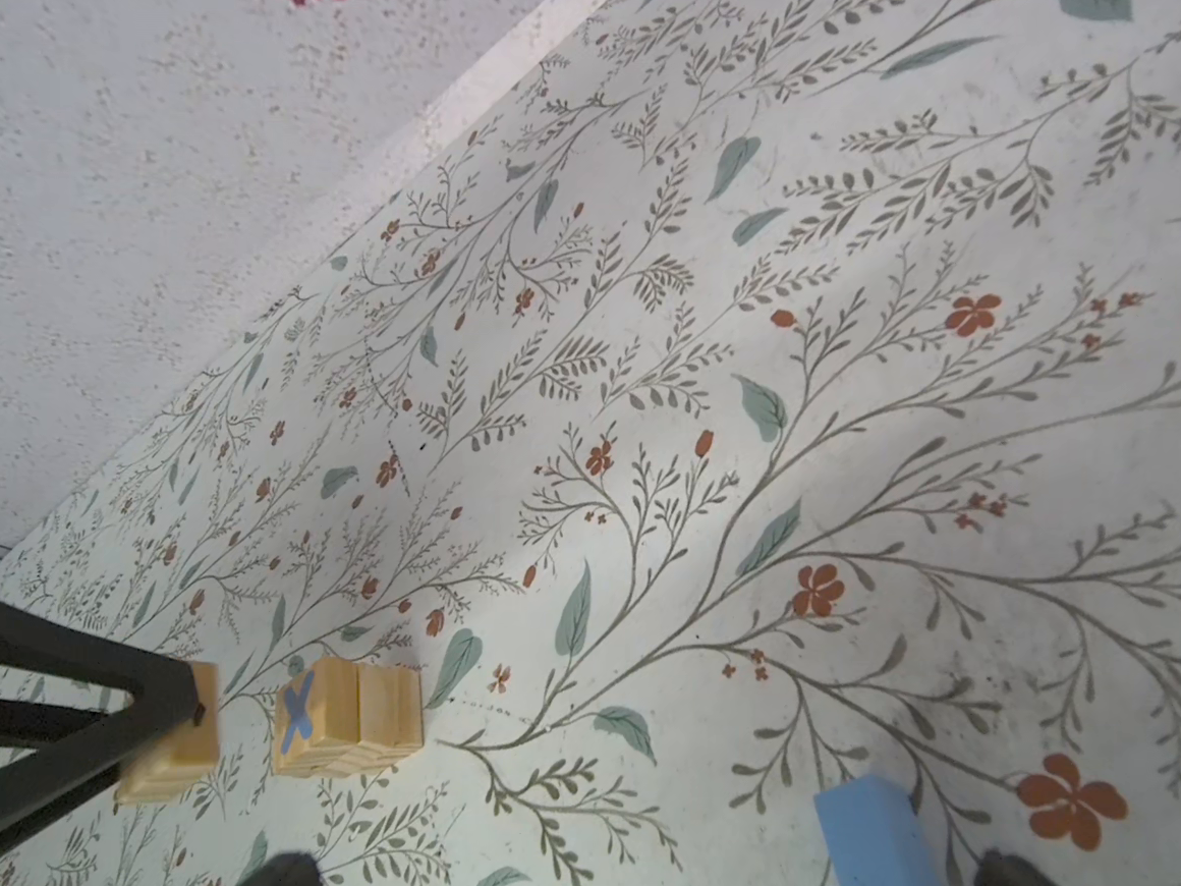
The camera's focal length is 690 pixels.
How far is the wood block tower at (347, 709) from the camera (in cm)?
24.0
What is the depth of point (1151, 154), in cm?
19.2
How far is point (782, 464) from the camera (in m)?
0.22
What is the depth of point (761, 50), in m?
0.31
